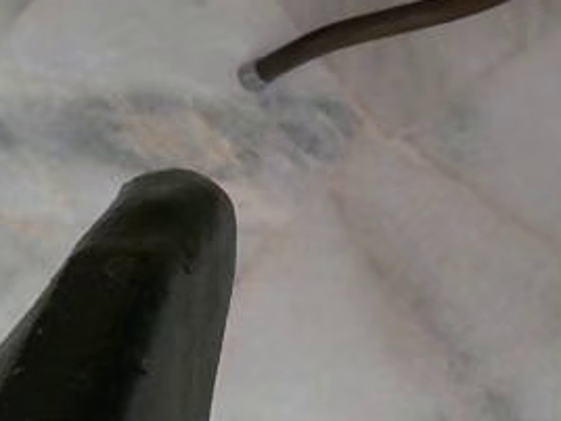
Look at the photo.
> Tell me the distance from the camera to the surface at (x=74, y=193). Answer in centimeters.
roughly 74.5 centimetres
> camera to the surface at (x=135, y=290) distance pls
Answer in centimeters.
roughly 7.3 centimetres
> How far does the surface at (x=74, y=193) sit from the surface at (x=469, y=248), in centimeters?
roughly 33.4 centimetres
